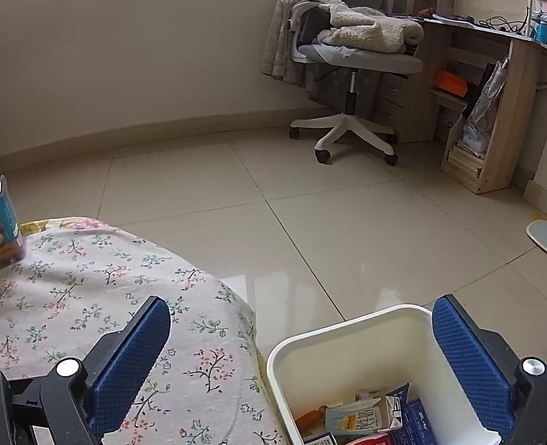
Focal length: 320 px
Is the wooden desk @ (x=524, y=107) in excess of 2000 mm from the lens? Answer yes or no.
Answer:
No.
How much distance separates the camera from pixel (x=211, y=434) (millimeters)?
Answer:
Around 251 mm.
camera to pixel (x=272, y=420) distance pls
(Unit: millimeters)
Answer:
Around 270 mm.
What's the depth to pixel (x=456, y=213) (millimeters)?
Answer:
Around 1067 mm.
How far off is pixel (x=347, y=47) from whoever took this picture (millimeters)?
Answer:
Around 1084 mm.
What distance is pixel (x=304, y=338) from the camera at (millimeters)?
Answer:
Around 348 mm.
